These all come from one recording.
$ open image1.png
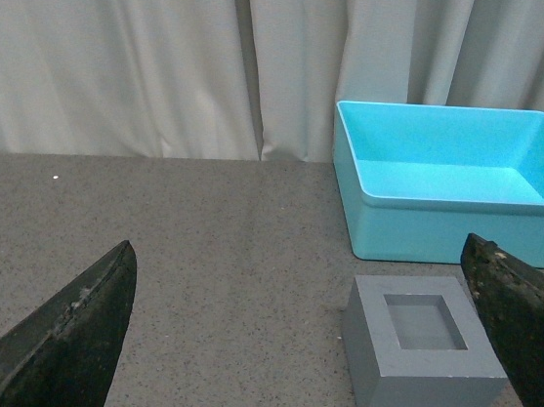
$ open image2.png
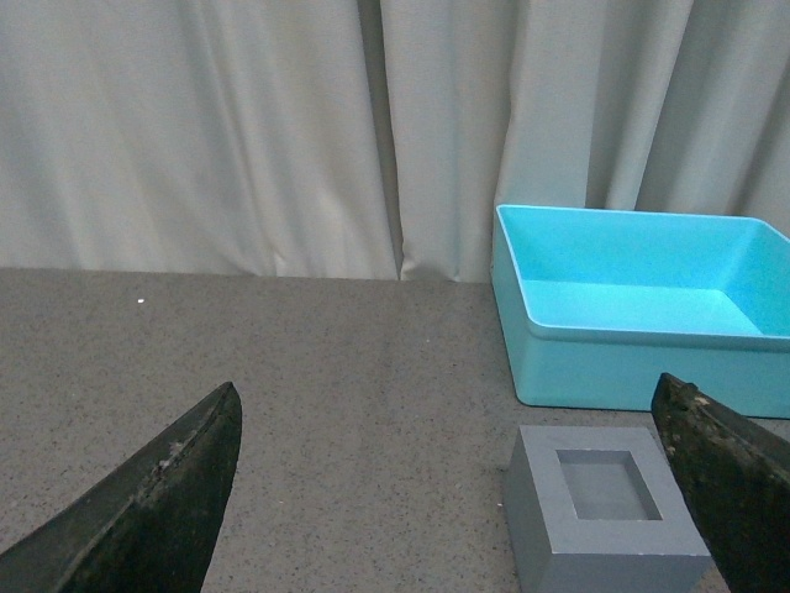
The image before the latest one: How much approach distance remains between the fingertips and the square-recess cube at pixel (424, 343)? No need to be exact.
12 centimetres
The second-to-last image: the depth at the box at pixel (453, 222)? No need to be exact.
41 centimetres
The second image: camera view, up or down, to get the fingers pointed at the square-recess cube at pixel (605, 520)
down
